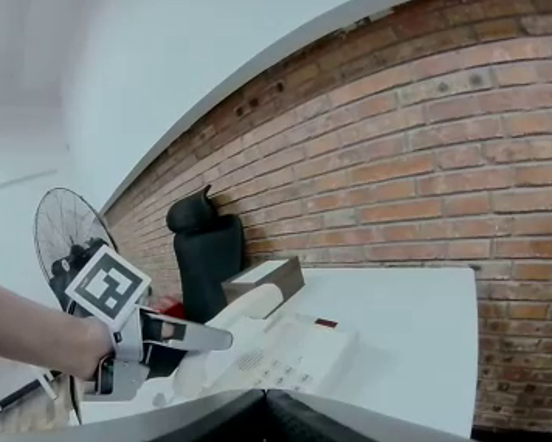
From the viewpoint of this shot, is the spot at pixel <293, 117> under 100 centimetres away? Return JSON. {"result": true}
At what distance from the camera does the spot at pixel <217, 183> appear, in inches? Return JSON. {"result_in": 41.9}
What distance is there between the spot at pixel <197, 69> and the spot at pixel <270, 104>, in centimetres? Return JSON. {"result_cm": 30.2}
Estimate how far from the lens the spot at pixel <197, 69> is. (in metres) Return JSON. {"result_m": 0.799}
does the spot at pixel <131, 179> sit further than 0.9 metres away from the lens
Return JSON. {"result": true}
